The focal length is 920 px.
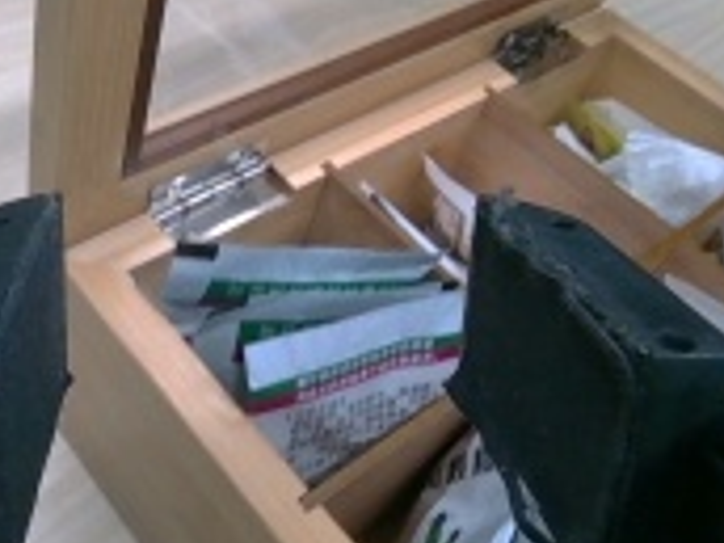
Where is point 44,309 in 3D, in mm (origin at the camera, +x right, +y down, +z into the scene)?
(-32, 4, 88)

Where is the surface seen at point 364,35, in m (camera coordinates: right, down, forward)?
(0.000, -0.068, 0.264)

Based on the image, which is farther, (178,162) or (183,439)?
(178,162)

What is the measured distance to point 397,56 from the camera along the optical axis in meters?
0.269

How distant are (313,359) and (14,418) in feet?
0.402

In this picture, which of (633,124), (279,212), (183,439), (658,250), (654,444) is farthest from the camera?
(633,124)

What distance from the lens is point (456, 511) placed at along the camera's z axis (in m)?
0.211

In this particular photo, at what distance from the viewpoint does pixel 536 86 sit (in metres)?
0.312

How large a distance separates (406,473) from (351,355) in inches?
1.72

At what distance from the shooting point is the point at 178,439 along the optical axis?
197 millimetres

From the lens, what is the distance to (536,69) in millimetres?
310

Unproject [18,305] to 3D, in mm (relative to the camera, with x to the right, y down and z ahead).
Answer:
(-31, 3, 78)

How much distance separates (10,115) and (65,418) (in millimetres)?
140

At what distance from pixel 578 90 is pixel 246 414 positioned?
19.8 centimetres

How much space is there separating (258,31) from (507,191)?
0.101 meters

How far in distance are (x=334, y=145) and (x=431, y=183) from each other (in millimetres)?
36

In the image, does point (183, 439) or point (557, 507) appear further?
point (183, 439)

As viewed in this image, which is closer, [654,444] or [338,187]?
[654,444]

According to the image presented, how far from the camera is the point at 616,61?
1.095 ft

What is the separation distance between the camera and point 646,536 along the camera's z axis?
82mm

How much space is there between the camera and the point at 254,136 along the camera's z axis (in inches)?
9.40

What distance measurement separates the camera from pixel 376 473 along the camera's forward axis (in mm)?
210

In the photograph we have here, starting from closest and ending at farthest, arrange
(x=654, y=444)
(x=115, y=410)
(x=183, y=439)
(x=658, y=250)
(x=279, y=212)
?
1. (x=654, y=444)
2. (x=183, y=439)
3. (x=115, y=410)
4. (x=279, y=212)
5. (x=658, y=250)
